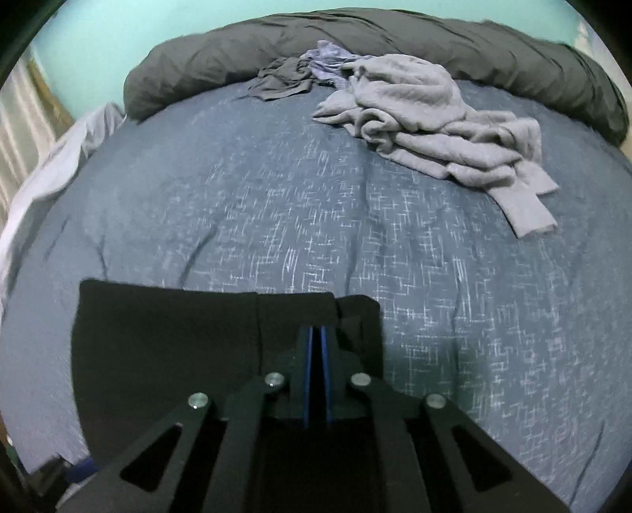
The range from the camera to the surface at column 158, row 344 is 134 mm.
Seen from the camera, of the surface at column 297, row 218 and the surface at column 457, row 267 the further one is the surface at column 297, row 218.
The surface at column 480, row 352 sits 135 mm from the camera.
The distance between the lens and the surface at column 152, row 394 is 119 mm.
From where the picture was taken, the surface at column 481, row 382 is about 125 mm away.
